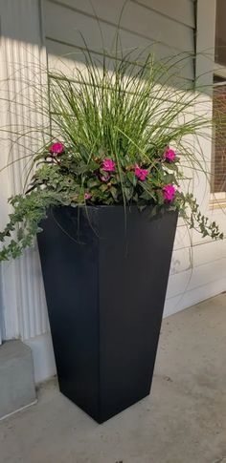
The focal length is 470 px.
Q: how wide is the tall black planter, more than 0.27 m? Reply YES or NO.
A: YES
Q: If I'm looking through this camera, how far away is the tall black planter? Reply in plain English.
A: Estimated at 1.43 m.
Q: What is the maximum extent of the tall black planter? Reply in plain English.
A: Looks like 0.70 m.
